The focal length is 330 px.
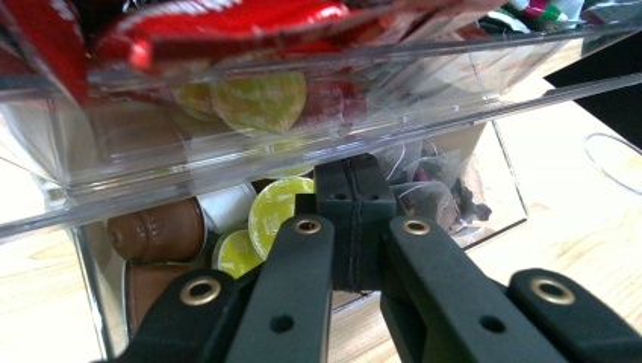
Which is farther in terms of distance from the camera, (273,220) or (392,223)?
(273,220)

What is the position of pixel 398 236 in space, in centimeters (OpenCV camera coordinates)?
(1.8, 1.3, 7.5)

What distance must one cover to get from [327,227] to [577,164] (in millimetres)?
466

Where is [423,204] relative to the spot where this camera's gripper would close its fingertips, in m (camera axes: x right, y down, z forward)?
(0.058, 0.013, 0.106)

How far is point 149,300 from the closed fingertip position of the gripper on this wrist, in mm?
104

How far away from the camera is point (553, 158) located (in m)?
0.410

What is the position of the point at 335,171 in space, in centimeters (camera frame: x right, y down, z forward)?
(0.4, -0.3, 10.3)

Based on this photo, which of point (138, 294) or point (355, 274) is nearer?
point (355, 274)

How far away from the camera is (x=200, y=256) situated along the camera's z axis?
184 millimetres

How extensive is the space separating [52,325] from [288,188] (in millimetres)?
174

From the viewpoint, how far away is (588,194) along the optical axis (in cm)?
38.2

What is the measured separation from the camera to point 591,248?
330 mm

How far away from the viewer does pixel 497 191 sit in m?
0.242

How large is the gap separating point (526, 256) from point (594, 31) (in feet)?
0.765

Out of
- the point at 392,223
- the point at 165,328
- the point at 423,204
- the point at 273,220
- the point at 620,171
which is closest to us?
the point at 165,328

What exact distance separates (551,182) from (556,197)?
0.023m

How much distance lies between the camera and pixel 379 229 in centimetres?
8.7

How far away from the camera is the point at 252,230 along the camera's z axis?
0.165m

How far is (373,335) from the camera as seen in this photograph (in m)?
0.237

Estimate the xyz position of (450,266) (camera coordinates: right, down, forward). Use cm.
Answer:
(2.5, 1.7, 6.4)

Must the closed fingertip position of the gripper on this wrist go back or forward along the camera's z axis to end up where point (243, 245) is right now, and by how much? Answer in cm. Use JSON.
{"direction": "forward", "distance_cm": 6.3}

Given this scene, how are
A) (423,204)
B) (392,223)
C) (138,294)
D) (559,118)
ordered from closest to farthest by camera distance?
(392,223), (138,294), (423,204), (559,118)

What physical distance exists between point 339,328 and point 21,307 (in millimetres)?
205

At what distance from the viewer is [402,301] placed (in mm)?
76

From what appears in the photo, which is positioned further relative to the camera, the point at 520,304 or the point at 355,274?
the point at 355,274

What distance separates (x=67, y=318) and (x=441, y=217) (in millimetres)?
247

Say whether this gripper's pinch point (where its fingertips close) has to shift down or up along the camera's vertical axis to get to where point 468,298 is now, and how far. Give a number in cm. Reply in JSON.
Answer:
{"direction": "down", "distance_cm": 1.8}
